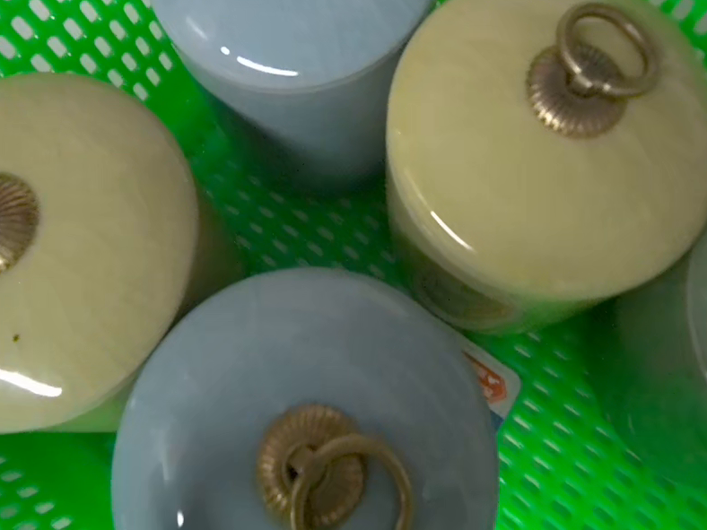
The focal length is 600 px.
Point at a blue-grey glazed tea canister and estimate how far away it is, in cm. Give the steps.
Position in the image: (304, 476)
Opposite edges: (112, 486), (497, 486)
Span in the image = 497 - 112 = 385 px
Physical span ≈ 7.8 cm
Distance from the camera = focal length · physical span / span in the image = 600 · 7.8 / 385 = 12.2 cm
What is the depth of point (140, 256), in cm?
13.1
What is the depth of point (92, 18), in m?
0.19
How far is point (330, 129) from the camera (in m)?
0.17
